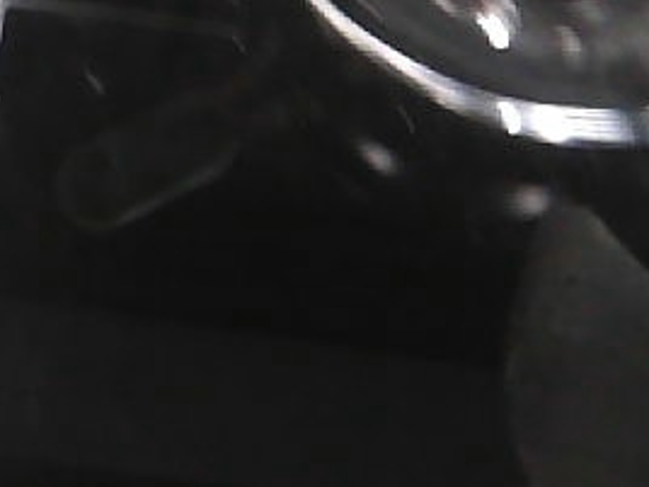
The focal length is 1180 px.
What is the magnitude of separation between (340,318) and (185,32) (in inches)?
3.40

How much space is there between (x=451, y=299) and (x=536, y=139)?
0.171ft

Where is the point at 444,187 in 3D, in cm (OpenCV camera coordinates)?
(3.0, -1.4, 31.0)

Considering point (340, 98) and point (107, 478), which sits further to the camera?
point (340, 98)

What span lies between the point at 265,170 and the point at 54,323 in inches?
2.59

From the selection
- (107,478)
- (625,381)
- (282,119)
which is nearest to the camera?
(625,381)

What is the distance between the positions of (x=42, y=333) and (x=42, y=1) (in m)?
0.092

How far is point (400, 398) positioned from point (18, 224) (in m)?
0.098

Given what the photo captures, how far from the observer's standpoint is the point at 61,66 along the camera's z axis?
30.1cm

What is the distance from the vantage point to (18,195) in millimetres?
285

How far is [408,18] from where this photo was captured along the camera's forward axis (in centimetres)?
30.9

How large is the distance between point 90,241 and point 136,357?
3.0 cm

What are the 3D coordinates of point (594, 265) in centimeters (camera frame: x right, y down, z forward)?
(2.2, 0.1, 10.2)

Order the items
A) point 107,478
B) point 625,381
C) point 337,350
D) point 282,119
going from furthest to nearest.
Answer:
1. point 282,119
2. point 337,350
3. point 107,478
4. point 625,381

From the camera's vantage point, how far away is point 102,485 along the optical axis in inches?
10.38

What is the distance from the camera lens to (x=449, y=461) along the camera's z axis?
283 millimetres

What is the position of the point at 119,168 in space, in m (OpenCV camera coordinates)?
(-0.051, -0.018, 0.293)

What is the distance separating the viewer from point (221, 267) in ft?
0.948

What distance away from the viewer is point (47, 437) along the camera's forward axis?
0.869 ft

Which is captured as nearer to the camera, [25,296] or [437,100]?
[25,296]

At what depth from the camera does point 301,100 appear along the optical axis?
31.2cm

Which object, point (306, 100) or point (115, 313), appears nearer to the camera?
point (115, 313)

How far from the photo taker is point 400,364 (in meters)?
0.289
